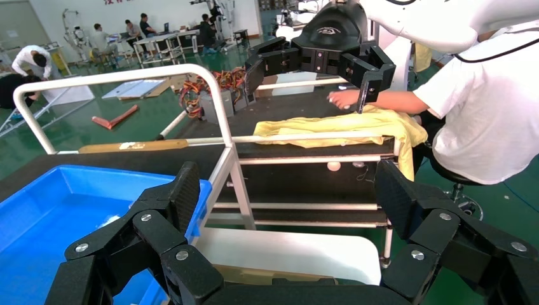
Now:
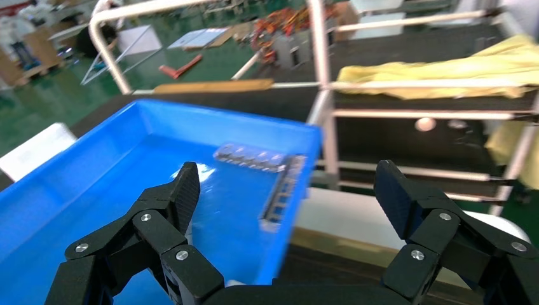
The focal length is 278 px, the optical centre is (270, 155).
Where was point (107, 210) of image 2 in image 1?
[25, 264]
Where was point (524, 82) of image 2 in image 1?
[381, 133]
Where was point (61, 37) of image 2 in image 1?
out of view
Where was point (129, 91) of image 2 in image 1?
[52, 152]
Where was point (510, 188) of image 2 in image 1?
hidden
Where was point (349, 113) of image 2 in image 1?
[264, 161]
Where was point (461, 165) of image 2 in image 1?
[361, 198]
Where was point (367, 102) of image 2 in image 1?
[276, 152]
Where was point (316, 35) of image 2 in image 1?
[216, 107]
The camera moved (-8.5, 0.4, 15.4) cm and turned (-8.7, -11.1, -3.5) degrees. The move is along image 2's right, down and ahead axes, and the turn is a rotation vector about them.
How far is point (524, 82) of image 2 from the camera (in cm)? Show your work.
Same point in image 1: (381, 133)
Lens distortion: small
Corrected for the turn = (381, 133) rotated by (8.7, 11.1, 3.5) degrees = (456, 94)
Parallax in x = 456 - 524 = -68 px
Pixels from centre = 456 - 270 = 186 px
Depth = (focal length · move right - pixels from centre · move ahead) / parallax = (278 · (-8.5) - 186 · 15.4) / (-68) = (-2363 - 2864.4) / (-68) = -5227.4 / (-68) = 76.9 cm
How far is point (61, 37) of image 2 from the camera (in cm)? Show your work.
Same point in image 1: out of view, so can't triangulate
Depth by eye ≈ 437.4 cm
